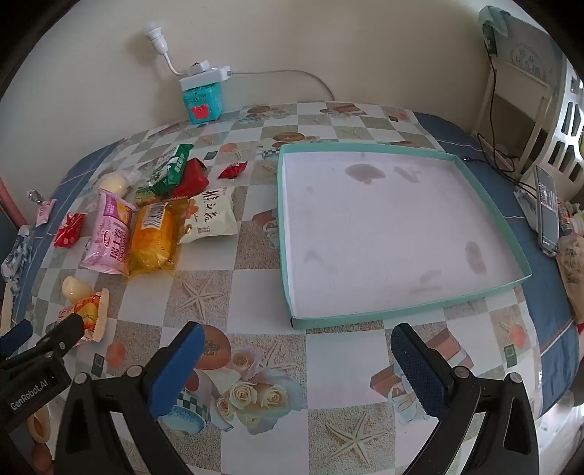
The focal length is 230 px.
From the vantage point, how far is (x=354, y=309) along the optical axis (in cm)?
18.3

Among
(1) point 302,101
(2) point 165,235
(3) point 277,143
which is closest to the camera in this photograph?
(2) point 165,235

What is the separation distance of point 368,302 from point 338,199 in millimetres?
128

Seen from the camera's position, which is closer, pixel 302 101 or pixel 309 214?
pixel 309 214

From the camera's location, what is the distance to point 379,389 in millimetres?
144

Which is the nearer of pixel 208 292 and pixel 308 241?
pixel 208 292

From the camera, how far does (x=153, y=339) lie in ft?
0.558

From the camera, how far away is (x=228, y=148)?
1.100ft

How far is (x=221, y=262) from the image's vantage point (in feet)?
0.704

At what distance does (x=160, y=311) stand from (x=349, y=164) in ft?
0.975

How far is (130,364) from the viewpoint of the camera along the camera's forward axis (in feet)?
0.504

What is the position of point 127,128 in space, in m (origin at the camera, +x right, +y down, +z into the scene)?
(-0.497, -0.383, 0.441)

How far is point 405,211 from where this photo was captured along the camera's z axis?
0.799ft

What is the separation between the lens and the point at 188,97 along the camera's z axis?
0.358 metres

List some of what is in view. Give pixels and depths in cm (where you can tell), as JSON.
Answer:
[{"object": "teal tray", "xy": [401, 309], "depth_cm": 16.1}, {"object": "phone", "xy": [548, 208]}]

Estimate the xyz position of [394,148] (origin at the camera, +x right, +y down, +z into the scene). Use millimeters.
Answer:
(146, -162, 282)

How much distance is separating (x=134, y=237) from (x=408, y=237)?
0.959 feet

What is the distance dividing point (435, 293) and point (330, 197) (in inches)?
6.21
